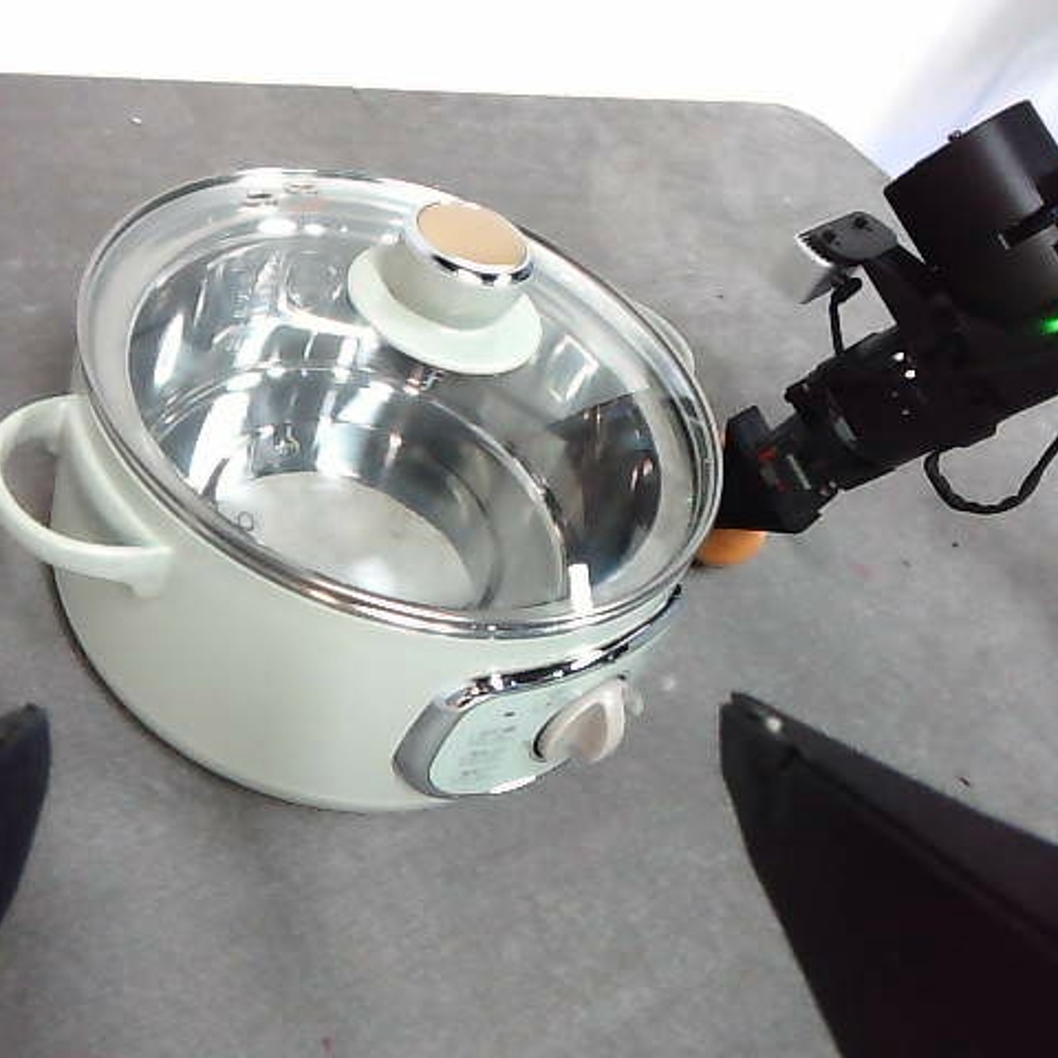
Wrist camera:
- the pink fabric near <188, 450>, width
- I'd need a view that shows the pink fabric, and this one doesn't.
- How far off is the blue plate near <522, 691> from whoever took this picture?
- This image doesn't seem to have a blue plate in it.
- Find the pot and give the pixel.
- <327, 662>
